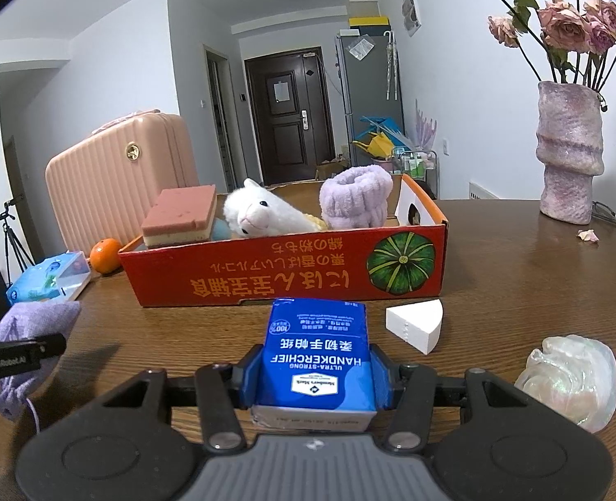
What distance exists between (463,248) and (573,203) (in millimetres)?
264

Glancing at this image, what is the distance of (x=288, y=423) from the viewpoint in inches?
4.24

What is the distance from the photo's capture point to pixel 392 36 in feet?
7.501

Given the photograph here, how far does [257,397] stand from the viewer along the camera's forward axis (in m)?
0.107

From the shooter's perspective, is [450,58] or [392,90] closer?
[450,58]

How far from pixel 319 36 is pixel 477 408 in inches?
192.63

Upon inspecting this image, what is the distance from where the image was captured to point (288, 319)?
0.468 feet

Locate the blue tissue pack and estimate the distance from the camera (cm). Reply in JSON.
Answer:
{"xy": [318, 352], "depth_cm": 12.5}

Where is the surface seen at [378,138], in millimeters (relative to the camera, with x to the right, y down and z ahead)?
(577, -945, 2392)

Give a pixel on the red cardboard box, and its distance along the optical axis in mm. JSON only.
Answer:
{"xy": [274, 278], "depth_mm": 267}

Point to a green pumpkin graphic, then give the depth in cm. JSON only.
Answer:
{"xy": [400, 265], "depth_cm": 24.6}

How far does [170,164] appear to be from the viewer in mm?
457

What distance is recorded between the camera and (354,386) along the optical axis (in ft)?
0.365

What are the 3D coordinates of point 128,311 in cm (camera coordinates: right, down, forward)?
(-21.1, 6.7, 31.0)

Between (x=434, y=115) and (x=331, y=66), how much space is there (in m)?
2.970

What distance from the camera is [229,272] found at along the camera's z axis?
10.63 inches

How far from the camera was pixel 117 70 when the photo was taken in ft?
7.040

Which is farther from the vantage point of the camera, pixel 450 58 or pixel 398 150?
pixel 398 150

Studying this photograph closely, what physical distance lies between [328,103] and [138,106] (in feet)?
9.171

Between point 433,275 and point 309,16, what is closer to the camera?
point 433,275
